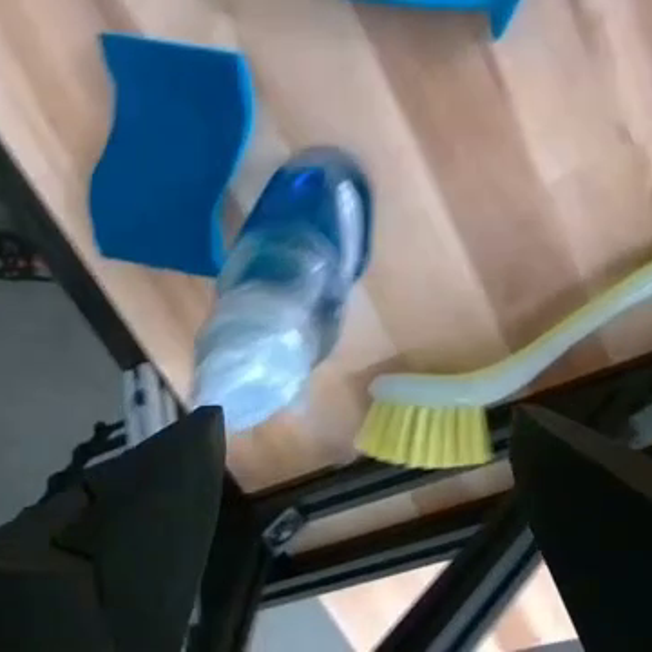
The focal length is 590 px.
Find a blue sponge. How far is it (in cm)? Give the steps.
Location: (183, 120)
Opposite edges: (147, 264), (182, 44)
Apparent size = sqrt((182 - 147)**2 + (264 - 44)**2) = 223 px
Real size ~ 10.6 cm
Distance = focal length * real size / apparent size = 590 * 10.6 / 223 = 28.0 cm
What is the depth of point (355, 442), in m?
0.338
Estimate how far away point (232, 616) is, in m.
0.333
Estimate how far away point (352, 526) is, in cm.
36.2
